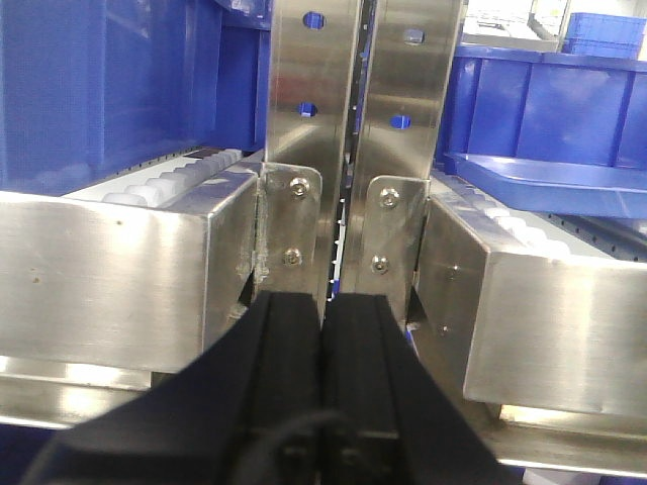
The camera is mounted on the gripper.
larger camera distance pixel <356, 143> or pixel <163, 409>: pixel <356, 143>
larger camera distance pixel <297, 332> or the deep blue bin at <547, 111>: deep blue bin at <547, 111>
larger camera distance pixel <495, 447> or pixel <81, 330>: pixel <495, 447>
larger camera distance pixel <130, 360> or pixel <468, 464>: pixel <130, 360>
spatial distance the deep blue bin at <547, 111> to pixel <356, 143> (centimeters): 49
